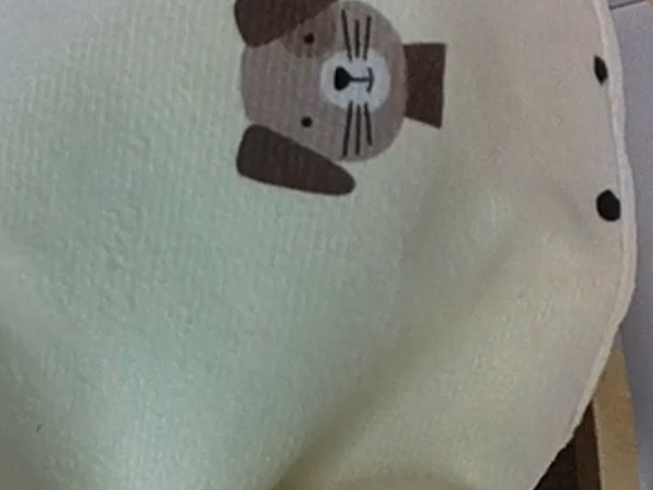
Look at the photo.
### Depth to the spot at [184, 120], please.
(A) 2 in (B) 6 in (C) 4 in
(C) 4 in

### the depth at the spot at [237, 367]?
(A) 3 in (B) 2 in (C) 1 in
(A) 3 in

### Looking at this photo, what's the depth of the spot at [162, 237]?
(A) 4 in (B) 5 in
(A) 4 in

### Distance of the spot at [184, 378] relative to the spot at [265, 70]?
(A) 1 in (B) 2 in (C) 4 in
(B) 2 in

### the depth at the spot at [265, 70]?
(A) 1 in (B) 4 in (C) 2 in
(B) 4 in

